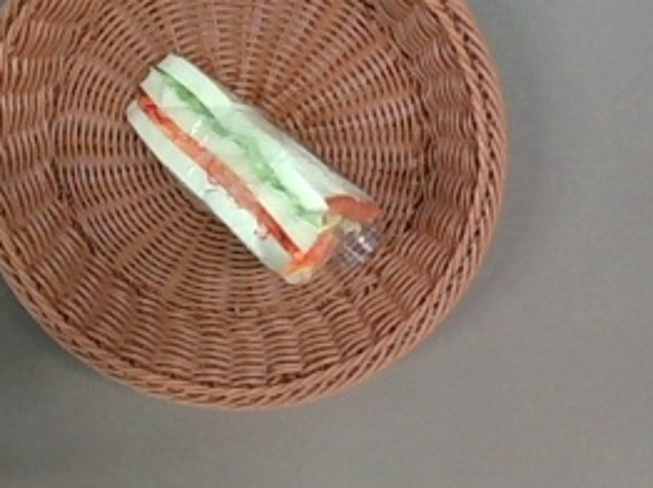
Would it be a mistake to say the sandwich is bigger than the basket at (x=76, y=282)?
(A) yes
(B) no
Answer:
A
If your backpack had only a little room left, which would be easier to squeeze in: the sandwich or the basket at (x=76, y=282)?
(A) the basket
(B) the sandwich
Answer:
B
